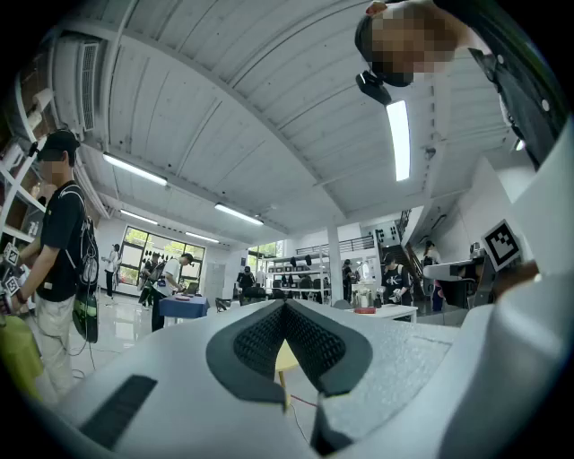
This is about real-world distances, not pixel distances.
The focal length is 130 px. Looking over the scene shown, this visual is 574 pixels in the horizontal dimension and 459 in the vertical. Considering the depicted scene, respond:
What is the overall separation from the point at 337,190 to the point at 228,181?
2.202m

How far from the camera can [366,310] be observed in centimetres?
142.5

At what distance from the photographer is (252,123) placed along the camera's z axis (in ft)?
4.129

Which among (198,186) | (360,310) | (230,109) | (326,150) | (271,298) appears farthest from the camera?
(198,186)

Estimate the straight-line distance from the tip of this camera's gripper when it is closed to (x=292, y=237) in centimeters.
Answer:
461.6

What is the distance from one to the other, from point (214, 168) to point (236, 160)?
47.1 centimetres

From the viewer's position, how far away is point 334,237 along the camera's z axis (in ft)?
11.599

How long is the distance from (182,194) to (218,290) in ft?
15.396

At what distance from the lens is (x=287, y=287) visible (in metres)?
3.603

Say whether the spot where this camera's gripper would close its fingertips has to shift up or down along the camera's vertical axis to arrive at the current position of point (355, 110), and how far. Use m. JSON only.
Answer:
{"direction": "up", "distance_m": 1.460}

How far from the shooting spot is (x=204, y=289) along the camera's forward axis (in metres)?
5.052

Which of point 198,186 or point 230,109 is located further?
point 198,186

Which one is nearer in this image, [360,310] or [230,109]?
[230,109]

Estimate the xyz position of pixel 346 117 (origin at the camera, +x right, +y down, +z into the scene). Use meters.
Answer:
(0.726, -1.365, 1.293)

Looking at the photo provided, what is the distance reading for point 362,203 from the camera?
9.935 feet

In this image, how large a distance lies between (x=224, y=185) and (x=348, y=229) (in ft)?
26.827

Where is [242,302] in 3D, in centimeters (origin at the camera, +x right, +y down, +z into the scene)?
(-72.0, 118.7, 198.7)

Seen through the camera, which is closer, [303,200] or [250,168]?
[250,168]

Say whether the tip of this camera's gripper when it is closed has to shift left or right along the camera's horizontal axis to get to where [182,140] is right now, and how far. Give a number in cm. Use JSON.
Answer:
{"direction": "left", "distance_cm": 155.4}

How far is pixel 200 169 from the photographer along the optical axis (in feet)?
6.860

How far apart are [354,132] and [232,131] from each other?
1.622 meters

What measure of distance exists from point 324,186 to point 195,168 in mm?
2374

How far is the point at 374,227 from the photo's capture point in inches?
320.62

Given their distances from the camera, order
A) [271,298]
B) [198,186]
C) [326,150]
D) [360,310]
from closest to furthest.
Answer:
[360,310]
[326,150]
[271,298]
[198,186]

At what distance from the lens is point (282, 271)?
153.30 inches

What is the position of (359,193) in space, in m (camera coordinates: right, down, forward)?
(1.564, -0.793, 2.682)

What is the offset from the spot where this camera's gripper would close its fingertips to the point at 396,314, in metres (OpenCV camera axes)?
(1.163, 0.851, 0.957)
